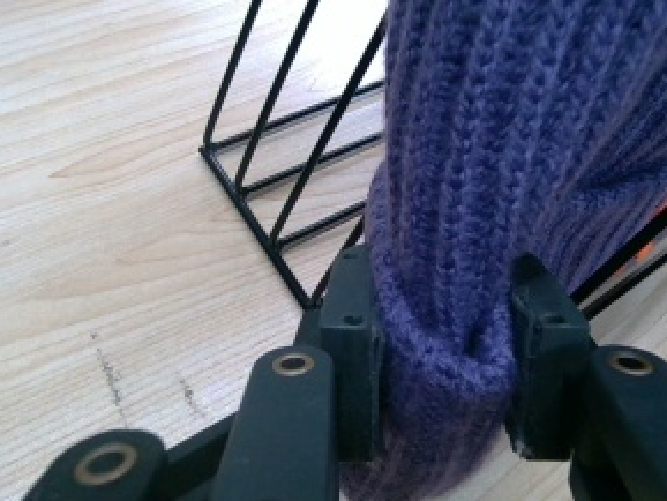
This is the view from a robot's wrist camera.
**Estimate the true distance between the spot at pixel (132, 419) and the hat seen at (564, 107). Measure in centimeters.**
16.6 cm.

**Where along the depth axis is the hat seen at (564, 107), counting from the camera? Measure in centimeters.**
6.6 cm.

**Quick one: the spot at pixel (204, 109) nearer the lens than the spot at pixel (391, 402)? (yes/no)**
No.

**The spot at pixel (418, 199) from the spot at pixel (305, 206), distance? Measure in centimeters.**
15.0 cm.

**In three-dimensional space, how far apart are the spot at pixel (245, 241) and the spot at pixel (204, 109)? Measure in centimeters.**
8.2 cm.

**is the spot at pixel (132, 419) closer than 27 cm to the camera
(yes/no)**
Yes.

